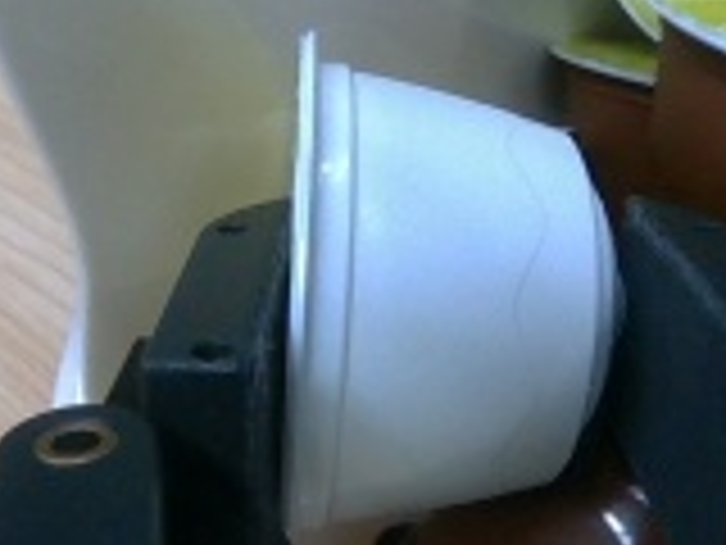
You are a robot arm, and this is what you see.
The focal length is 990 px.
Which is nearer to the camera, would you say: the point at [210, 424] or the point at [351, 56]?
A. the point at [351, 56]
B. the point at [210, 424]
B
Which is closest to the camera between the point at [156, 306] and the point at [102, 488]?
A. the point at [102, 488]
B. the point at [156, 306]
A
what is distance of the point at [174, 93] to the camera
A. 101 millimetres
B. 50 millimetres
C. 206 millimetres
D. 420 millimetres
A
Need depth of the point at [369, 333] from the camera.
A. 42 millimetres
B. 166 millimetres
C. 328 millimetres
D. 84 millimetres
D
what is distance of the point at [170, 93] to the camera
A. 387 millimetres
B. 197 millimetres
C. 51 millimetres
D. 100 millimetres
D
